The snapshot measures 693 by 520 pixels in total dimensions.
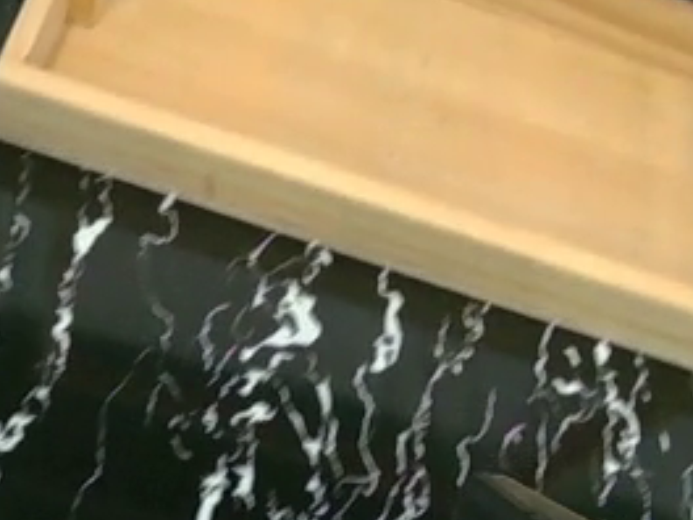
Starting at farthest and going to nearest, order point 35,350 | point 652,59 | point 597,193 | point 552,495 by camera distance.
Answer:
point 652,59 > point 597,193 > point 552,495 > point 35,350

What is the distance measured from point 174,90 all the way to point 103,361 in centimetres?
18.3

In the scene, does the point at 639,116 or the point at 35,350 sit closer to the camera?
the point at 35,350

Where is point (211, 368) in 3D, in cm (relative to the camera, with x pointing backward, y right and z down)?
(-54.4, -7.3, 5.9)

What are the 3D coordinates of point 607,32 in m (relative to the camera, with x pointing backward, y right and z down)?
(-0.733, 0.170, -0.149)

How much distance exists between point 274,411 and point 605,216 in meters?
0.255

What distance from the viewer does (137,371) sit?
53.0 cm

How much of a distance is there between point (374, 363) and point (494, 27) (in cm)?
27.0

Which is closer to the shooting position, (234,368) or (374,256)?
(234,368)

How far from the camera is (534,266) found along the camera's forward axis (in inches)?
23.03

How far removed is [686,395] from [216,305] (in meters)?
0.281

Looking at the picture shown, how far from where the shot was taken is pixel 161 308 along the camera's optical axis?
1.814 ft

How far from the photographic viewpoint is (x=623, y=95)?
725mm

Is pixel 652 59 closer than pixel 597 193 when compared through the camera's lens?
No

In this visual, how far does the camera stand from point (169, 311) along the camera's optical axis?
553 mm

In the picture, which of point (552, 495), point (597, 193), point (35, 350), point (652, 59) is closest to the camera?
point (35, 350)

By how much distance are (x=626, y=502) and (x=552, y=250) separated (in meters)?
0.144

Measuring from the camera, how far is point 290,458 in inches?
20.95

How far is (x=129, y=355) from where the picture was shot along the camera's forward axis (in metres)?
0.533

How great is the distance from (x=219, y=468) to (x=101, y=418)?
0.217 feet

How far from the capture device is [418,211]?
1.869 feet

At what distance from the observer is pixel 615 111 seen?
28.19 inches

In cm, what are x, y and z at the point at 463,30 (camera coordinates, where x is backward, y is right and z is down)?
(-71.3, 7.4, -15.0)
